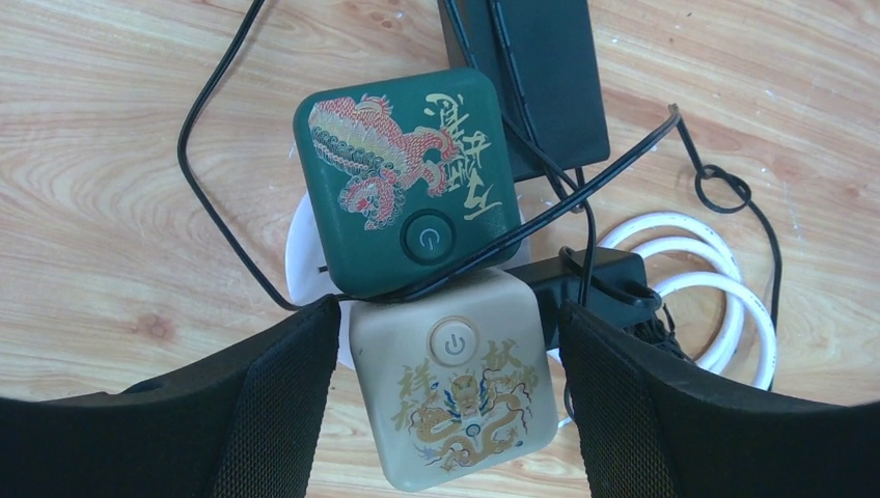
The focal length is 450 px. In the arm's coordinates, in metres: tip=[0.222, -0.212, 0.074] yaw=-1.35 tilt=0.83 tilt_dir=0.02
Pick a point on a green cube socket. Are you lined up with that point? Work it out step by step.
Green cube socket: pixel (402, 145)
Where the gripper would land, going straight down: (445, 309)
Error right in the picture ≈ -0.018 m
Error up in the picture ≈ 0.048 m
Picture right, in the arm's axes = (cos(yaw), sin(yaw)) = (cos(-1.35), sin(-1.35)) = (0.219, -0.976)
Picture up, in the arm's axes = (-sin(yaw), cos(yaw)) = (0.976, 0.219)
Move = error right × picture right + error up × picture up = -0.018 × (0.219, -0.976) + 0.048 × (0.976, 0.219) = (0.043, 0.028) m
Goal = tip + move = (0.222, -0.212) + (0.043, 0.028) = (0.265, -0.184) m
Length of the move = √(0.043² + 0.028²) = 0.051 m
Lined up (within 0.02 m)? 0.051 ≥ 0.02, so no
